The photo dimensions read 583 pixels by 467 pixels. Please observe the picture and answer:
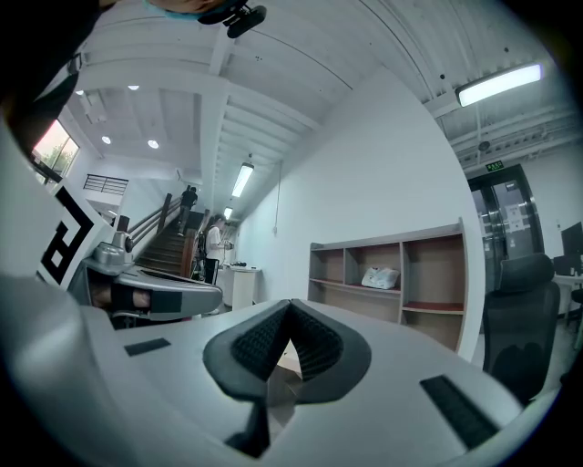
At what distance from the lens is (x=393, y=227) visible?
64.0 centimetres

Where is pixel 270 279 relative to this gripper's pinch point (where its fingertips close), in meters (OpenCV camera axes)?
(-0.293, 0.602, 1.770)

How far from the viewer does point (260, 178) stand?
2.776 metres

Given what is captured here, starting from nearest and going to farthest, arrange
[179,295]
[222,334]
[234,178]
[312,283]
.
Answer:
[222,334] → [179,295] → [312,283] → [234,178]

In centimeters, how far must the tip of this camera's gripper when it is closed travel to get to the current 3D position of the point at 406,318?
69.1

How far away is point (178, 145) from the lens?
87.69 inches

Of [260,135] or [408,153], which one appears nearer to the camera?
[408,153]

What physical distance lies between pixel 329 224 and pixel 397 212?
526 mm

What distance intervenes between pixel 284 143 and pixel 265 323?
2.317 m

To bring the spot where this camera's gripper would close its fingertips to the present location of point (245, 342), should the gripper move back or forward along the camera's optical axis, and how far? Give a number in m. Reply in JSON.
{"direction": "back", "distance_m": 0.049}

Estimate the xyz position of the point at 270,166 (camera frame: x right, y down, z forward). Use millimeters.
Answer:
(-398, -1258, 2419)

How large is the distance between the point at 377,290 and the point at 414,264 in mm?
216

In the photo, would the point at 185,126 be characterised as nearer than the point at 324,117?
No

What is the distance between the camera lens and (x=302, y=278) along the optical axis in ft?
4.123

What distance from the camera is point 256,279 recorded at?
2367 millimetres

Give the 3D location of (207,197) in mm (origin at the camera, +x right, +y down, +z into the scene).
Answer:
(-2250, -961, 3288)

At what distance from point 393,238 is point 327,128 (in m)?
1.353

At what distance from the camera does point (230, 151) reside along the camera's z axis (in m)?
2.045

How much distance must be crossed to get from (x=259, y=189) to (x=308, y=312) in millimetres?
3355

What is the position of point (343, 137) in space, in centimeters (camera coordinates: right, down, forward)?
(47.1, -86.1, 104.0)

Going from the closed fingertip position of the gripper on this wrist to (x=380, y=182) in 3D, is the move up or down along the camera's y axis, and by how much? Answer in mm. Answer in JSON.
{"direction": "up", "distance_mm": 363}

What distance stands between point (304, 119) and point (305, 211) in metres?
1.109

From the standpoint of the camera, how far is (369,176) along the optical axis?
803 mm

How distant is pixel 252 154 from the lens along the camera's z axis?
2.127 meters

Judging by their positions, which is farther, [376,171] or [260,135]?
[260,135]

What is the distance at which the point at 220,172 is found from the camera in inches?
101.81

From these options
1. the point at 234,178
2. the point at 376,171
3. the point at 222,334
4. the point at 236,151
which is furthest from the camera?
the point at 234,178
